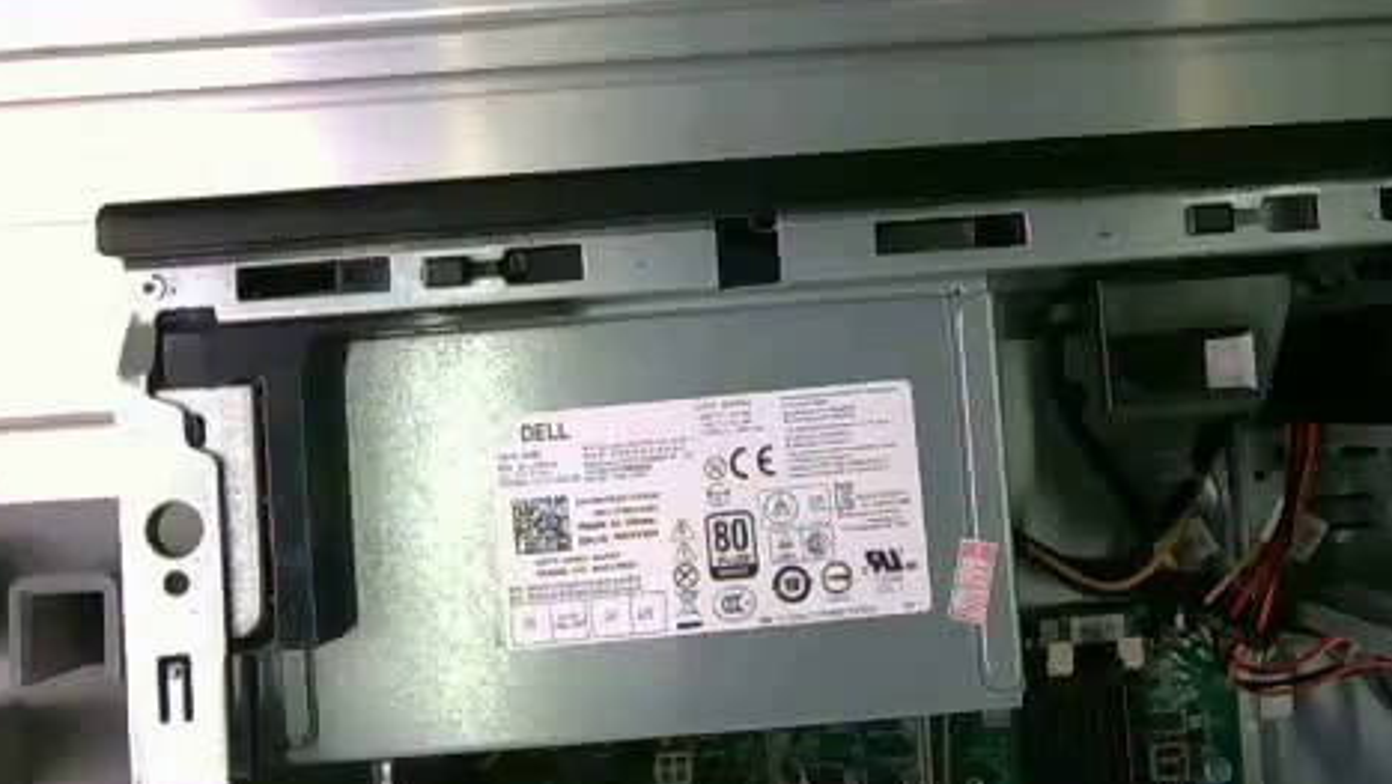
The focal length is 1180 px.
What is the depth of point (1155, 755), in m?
0.350
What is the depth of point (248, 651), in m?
0.202
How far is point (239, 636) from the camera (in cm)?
19.9
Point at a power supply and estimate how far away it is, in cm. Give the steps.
Position in the image: (648, 535)
Endpoints: (349, 544), (1003, 495)
Size in the image = √((1003 − 349)² + (544 − 495)²) = 656 px
Actual size ≈ 11.9 cm
Depth = focal length × actual size ÷ size in the image = 1180 × 11.9 ÷ 656 = 21.4 cm
